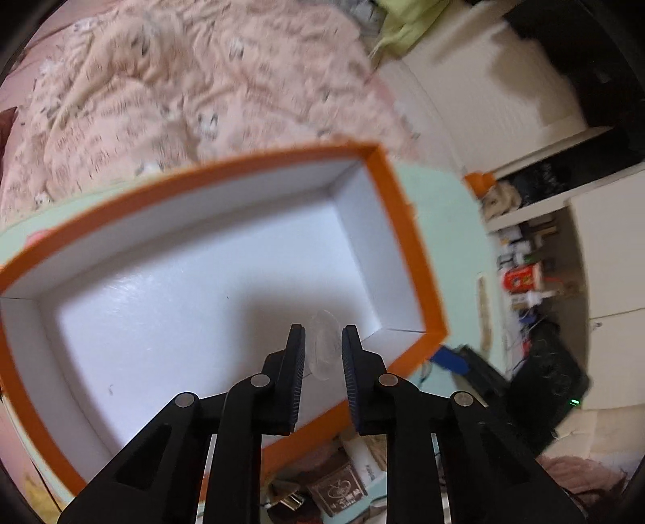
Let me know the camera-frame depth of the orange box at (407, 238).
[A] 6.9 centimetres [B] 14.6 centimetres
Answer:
B
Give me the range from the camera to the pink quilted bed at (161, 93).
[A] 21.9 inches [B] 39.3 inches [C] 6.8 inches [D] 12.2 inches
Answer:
D
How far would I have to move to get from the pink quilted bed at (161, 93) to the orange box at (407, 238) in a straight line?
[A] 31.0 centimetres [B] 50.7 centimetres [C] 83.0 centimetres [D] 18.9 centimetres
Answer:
B
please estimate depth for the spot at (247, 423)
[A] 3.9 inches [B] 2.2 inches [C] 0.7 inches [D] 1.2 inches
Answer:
B
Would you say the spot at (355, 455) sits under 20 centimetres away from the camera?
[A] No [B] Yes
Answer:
B
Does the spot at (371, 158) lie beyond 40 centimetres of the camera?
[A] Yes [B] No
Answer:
B
